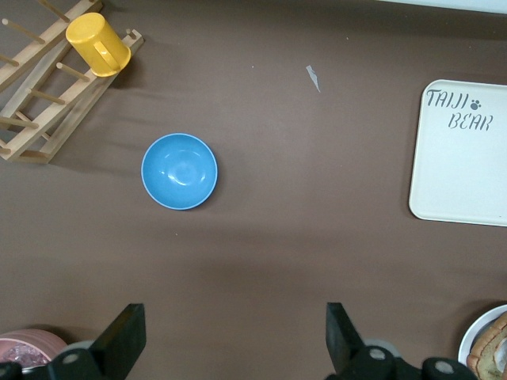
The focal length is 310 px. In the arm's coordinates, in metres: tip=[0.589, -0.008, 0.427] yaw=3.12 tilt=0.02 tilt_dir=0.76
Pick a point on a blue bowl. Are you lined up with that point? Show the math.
Blue bowl: at (178, 166)
Where the gripper would land: (254, 202)
Gap right in the picture ≈ -0.141 m
Gap up in the picture ≈ 0.072 m
Picture right, in the arm's axes = (cos(yaw), sin(yaw)) = (cos(3.12), sin(3.12)) = (-1.000, 0.022)
Picture up, in the arm's axes = (-sin(yaw), cos(yaw)) = (-0.022, -1.000)
Move = gap right × picture right + gap up × picture up = -0.141 × (-1.000, 0.022) + 0.072 × (-0.022, -1.000) = (0.139, -0.075) m
Goal = tip + move = (0.589, -0.008) + (0.139, -0.075) = (0.728, -0.083) m
Length of the move = √(0.139² + (-0.075)²) = 0.158 m
Lined up (within 0.02 m)? 0.158 ≥ 0.02, so no
